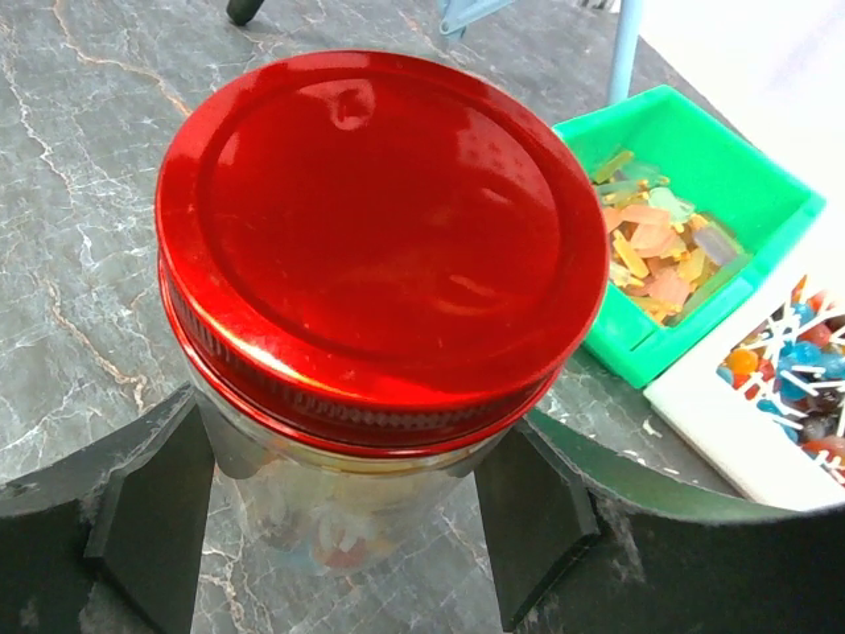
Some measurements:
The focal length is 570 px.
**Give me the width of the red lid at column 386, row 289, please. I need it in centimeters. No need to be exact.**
~6cm.

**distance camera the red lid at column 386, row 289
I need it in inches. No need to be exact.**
~3in.

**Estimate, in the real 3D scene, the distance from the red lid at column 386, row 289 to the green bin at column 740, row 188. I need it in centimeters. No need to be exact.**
~37cm.

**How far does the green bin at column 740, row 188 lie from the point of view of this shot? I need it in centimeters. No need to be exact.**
~35cm.

